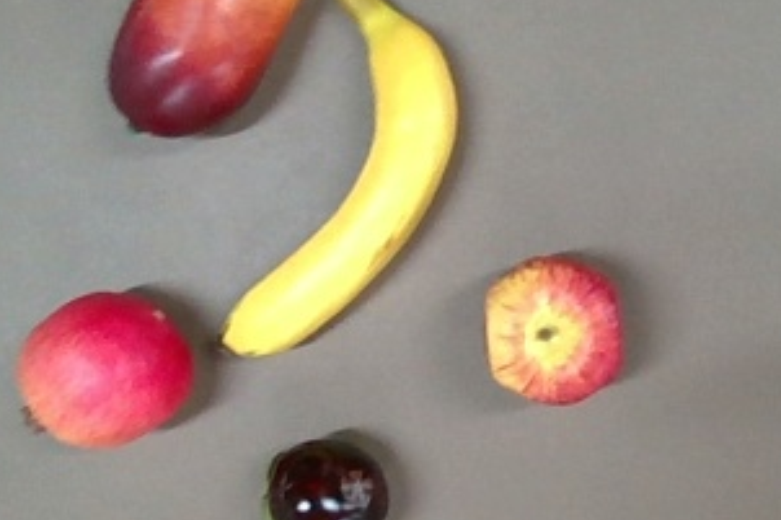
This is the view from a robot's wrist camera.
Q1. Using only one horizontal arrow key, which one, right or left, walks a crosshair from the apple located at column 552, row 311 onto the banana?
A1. left

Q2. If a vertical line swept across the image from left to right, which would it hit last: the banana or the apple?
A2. the apple

